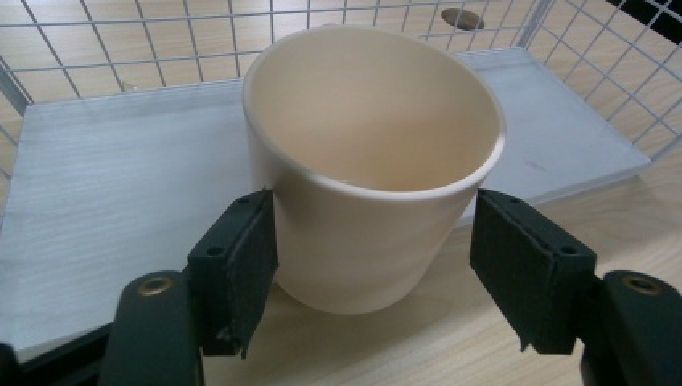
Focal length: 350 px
far object point [209, 84] vs the cream cup @ [373, 161] ... point [209, 84]
spatial distance point [52, 147] to the cream cup @ [373, 161] ... 7 in
range to point [203, 177] ... 8 in
